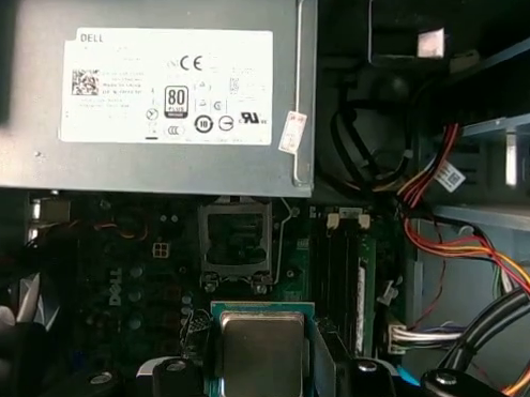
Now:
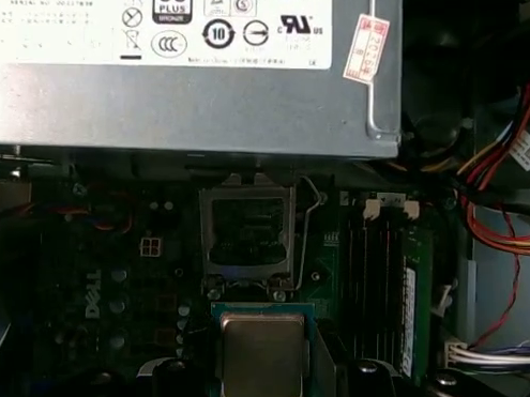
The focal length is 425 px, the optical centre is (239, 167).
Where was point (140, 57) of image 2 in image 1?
[157, 138]
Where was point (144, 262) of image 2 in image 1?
[155, 262]
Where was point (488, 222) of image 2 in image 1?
[423, 230]
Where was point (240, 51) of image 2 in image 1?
[216, 134]
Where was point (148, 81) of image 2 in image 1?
[161, 153]
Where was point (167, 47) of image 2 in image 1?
[173, 132]
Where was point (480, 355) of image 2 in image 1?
[414, 334]
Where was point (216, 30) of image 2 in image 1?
[202, 122]
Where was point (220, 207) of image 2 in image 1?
[214, 219]
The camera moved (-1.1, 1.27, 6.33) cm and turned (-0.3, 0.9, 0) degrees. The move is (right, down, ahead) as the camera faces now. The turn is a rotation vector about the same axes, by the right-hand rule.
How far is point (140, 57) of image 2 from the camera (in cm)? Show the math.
Match in image 1: (157, 138)
Lens distortion: small
With the camera's turn undone = (157, 138) rotated by (0.3, -0.9, 0) degrees = (150, 136)
Shift in y = 136 - 57 = 79 px
Pixels from centre = 136 - 167 = -31 px
Depth = (focal length * move down - pixels from centre * move ahead) / shift = (425 * 1.27 - (-31) * 6.33) / 79 = (539.75 - (-196.23)) / 79 = 735.98 / 79 = 9.3 cm
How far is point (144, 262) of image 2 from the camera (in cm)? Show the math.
Match in image 1: (155, 262)
Lens distortion: small
With the camera's turn undone = (155, 262) rotated by (0.3, -0.9, 0) degrees = (148, 260)
Shift in x = 148 - 144 = 4 px, too small to triangulate
Estimated depth ~ 23.1 cm
